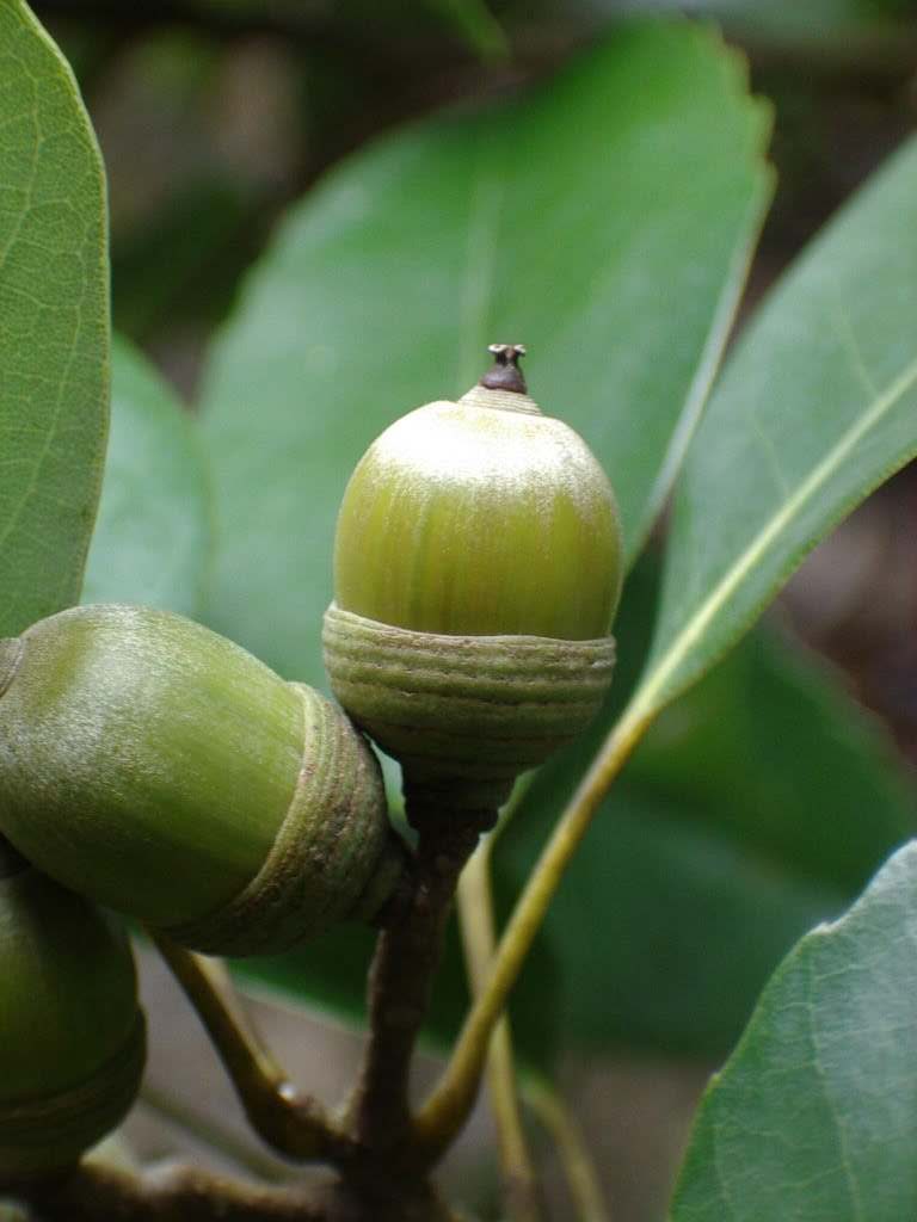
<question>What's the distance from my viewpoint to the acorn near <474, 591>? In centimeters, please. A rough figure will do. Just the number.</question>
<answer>11</answer>
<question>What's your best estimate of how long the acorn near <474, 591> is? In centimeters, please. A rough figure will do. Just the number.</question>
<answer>2</answer>
